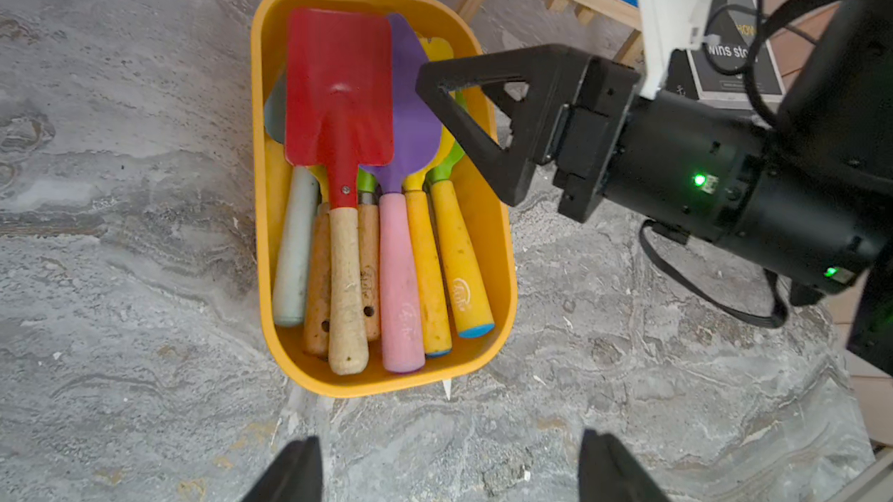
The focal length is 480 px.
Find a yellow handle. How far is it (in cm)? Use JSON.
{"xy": [474, 322], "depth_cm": 30.5}
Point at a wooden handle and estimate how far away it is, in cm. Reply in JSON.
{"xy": [346, 295], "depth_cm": 28.1}
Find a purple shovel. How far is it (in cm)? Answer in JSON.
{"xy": [417, 127], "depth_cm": 31.2}
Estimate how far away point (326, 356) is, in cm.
27.6
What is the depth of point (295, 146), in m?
0.288
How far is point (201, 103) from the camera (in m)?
0.322
